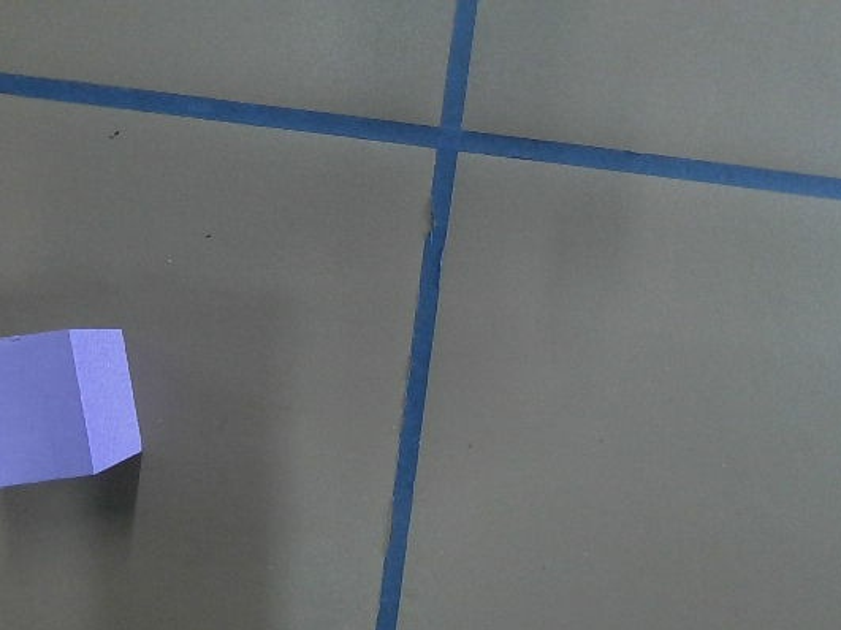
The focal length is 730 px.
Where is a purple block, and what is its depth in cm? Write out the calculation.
Position in the image: (35, 407)
Opposite edges: (25, 336), (46, 478)
Apparent size = √((46 - 25)² + (478 - 336)²) = 144 px
True size ≈ 5.8 cm
Distance from the camera = focal length · true size / apparent size = 730 · 5.8 / 144 = 29.4 cm
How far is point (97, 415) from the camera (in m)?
0.311
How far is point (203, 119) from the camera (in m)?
0.348
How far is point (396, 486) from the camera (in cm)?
36.1
